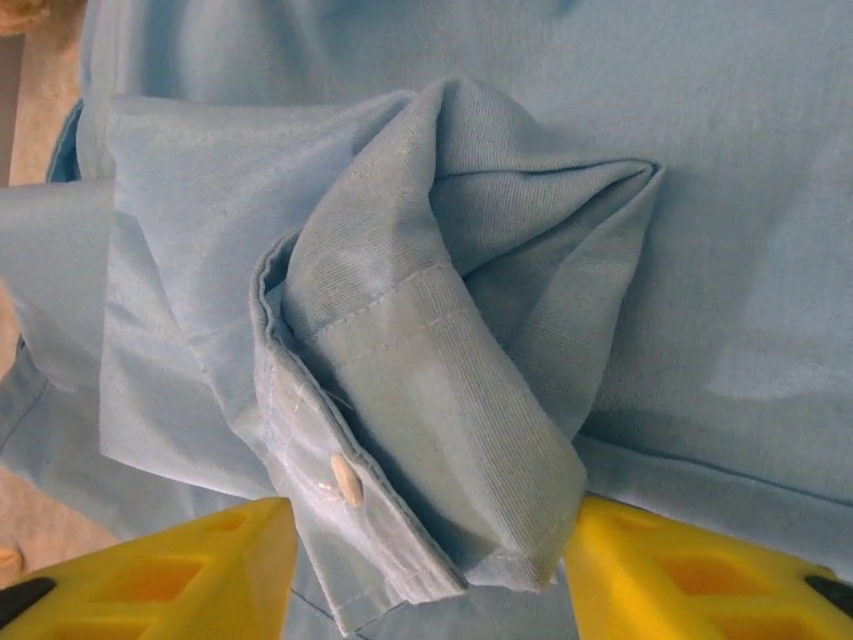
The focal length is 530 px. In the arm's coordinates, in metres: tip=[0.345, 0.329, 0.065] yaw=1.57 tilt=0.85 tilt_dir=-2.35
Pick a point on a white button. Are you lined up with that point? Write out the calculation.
White button: at (351, 487)
Spot straight below the gripper: (430, 523)
Gap right in the image ≈ -0.008 m
Gap up in the image ≈ 0.008 m
Image right, in the arm's axes = (cos(yaw), sin(yaw)) = (cos(1.57), sin(1.57)) = (0.001, 1.000)
Image up, in the arm's axes = (-sin(yaw), cos(yaw)) = (-1.000, 0.001)
Move = gap right × image right + gap up × image up = -0.008 × (0.001, 1.000) + 0.008 × (-1.000, 0.001) = (-0.008, -0.008) m
Goal = tip + move = (0.345, 0.329) + (-0.008, -0.008) = (0.337, 0.321) m
Distance to move = √((-0.008)² + (-0.008)²) = 0.011 m
Lined up (within 0.02 m)? 0.011 < 0.02, so yes
